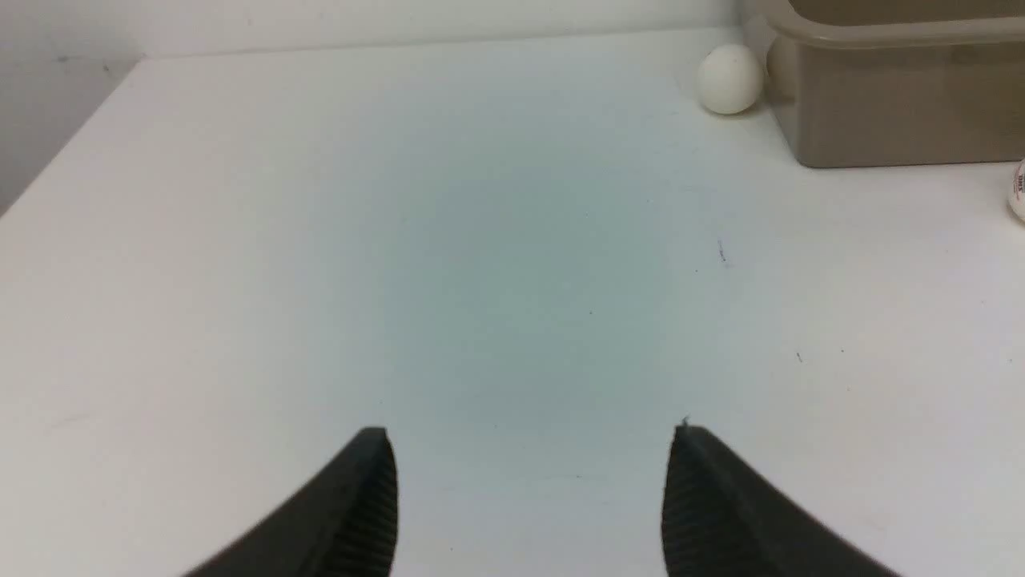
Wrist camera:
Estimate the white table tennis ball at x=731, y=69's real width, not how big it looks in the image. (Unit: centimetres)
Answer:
roughly 3.8 centimetres
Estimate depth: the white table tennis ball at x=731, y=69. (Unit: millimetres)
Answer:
roughly 429 millimetres
